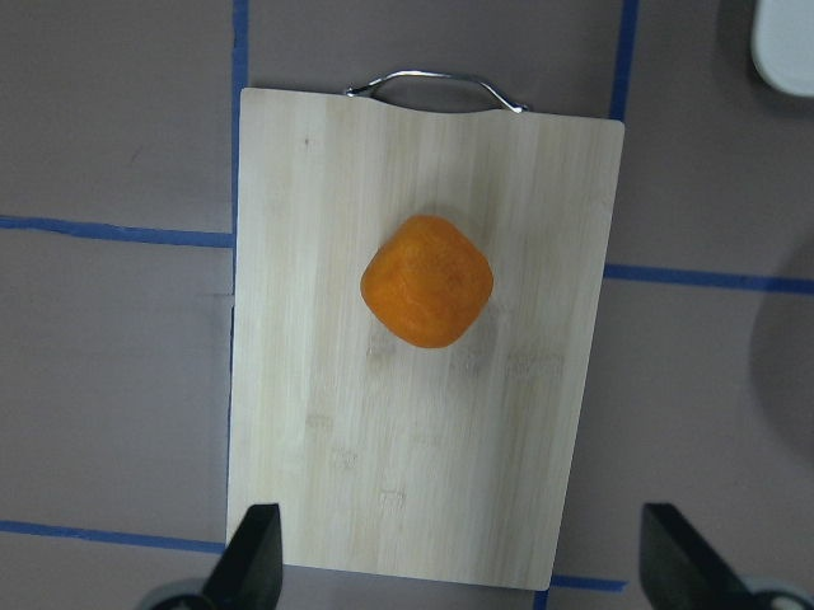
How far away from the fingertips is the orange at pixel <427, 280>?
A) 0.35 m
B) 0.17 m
B
